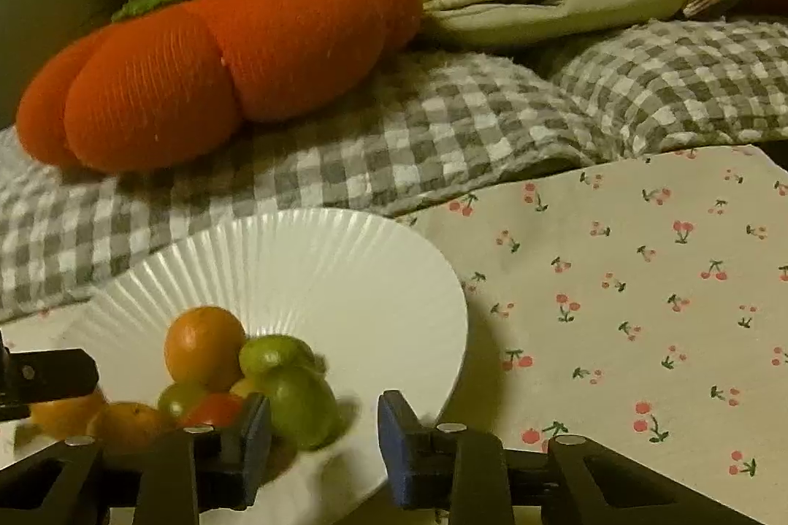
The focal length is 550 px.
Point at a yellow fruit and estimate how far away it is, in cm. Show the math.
Pixel: (204, 341)
Endpoints: (200, 384), (207, 307)
Span in pixels = √((207 - 200)² + (384 - 307)²) = 77 px
True span ≈ 3.6 cm
Depth = focal length · true span / span in pixels = 550 · 3.6 / 77 = 25.7 cm
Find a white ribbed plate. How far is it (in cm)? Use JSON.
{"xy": [353, 285], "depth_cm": 26.3}
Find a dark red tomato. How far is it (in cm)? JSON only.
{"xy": [215, 409], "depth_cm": 18.8}
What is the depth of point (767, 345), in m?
0.177
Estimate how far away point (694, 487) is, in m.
0.149
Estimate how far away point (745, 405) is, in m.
0.163
